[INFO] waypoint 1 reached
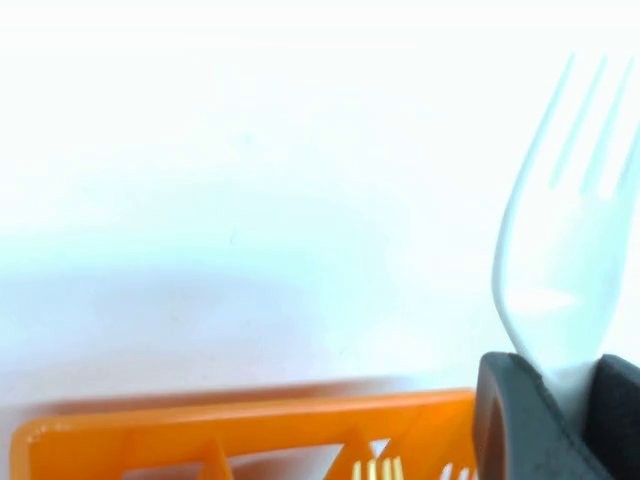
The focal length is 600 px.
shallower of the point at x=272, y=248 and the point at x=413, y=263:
the point at x=272, y=248
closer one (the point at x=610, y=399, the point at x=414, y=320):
the point at x=610, y=399
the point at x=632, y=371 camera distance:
10.2 cm
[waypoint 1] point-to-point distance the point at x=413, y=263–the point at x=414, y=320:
3.3 cm
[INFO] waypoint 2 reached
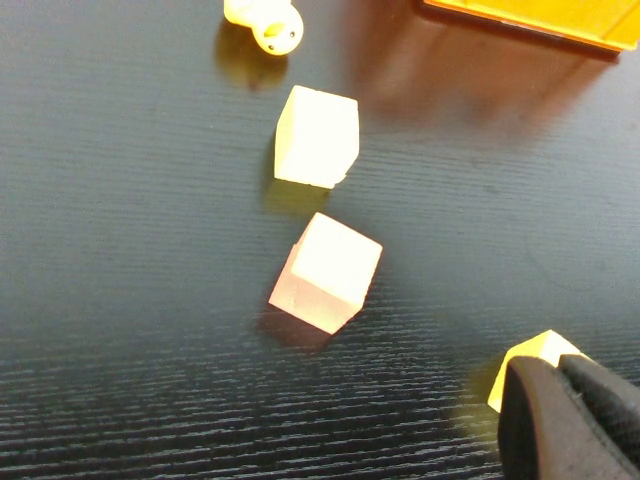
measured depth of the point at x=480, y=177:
39.6 cm
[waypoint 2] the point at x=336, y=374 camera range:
29.5 cm
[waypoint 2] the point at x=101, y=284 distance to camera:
27.7 cm
